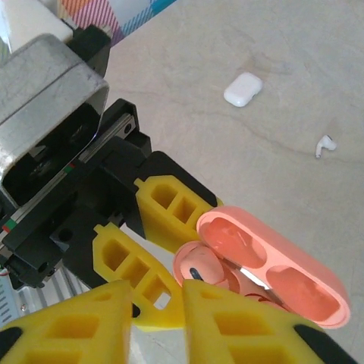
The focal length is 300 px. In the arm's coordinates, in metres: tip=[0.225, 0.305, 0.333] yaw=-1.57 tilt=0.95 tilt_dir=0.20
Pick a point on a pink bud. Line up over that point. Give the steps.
Pink bud: at (200, 267)
Where the gripper would land: (175, 303)
Error right in the picture ≈ 0.012 m
Error up in the picture ≈ 0.012 m
Picture right, in the arm's axes = (cos(yaw), sin(yaw)) = (cos(-1.57), sin(-1.57)) = (0.001, -1.000)
Picture up, in the arm's axes = (-sin(yaw), cos(yaw)) = (1.000, 0.001)
Move = error right × picture right + error up × picture up = 0.012 × (0.001, -1.000) + 0.012 × (1.000, 0.001) = (0.012, -0.012) m
New position = tip + move = (0.225, 0.305) + (0.012, -0.012) = (0.237, 0.293) m
Length of the move = √(0.012² + (-0.012)²) = 0.017 m
Lined up already (within 0.02 m)? 0.017 < 0.02, so yes
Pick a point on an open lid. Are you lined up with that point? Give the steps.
Open lid: at (284, 269)
Where the gripper would land: (175, 303)
Error right in the picture ≈ 0.042 m
Error up in the picture ≈ 0.010 m
Picture right, in the arm's axes = (cos(yaw), sin(yaw)) = (cos(-1.57), sin(-1.57)) = (0.001, -1.000)
Picture up, in the arm's axes = (-sin(yaw), cos(yaw)) = (1.000, 0.001)
Move = error right × picture right + error up × picture up = 0.042 × (0.001, -1.000) + 0.010 × (1.000, 0.001) = (0.010, -0.042) m
New position = tip + move = (0.225, 0.305) + (0.010, -0.042) = (0.235, 0.263) m
Length of the move = √(0.010² + (-0.042)²) = 0.043 m
Lined up (within 0.02 m)? 0.043 ≥ 0.02, so no
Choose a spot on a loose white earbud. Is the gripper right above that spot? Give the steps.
Loose white earbud: at (323, 145)
Where the gripper would land: (175, 303)
Error right in the picture ≈ 0.160 m
Error up in the picture ≈ 0.220 m
Picture right, in the arm's axes = (cos(yaw), sin(yaw)) = (cos(-1.57), sin(-1.57)) = (0.001, -1.000)
Picture up, in the arm's axes = (-sin(yaw), cos(yaw)) = (1.000, 0.001)
Move = error right × picture right + error up × picture up = 0.160 × (0.001, -1.000) + 0.220 × (1.000, 0.001) = (0.220, -0.160) m
New position = tip + move = (0.225, 0.305) + (0.220, -0.160) = (0.445, 0.145) m
Length of the move = √(0.220² + (-0.160)²) = 0.272 m
Lined up (within 0.02 m)? 0.272 ≥ 0.02, so no
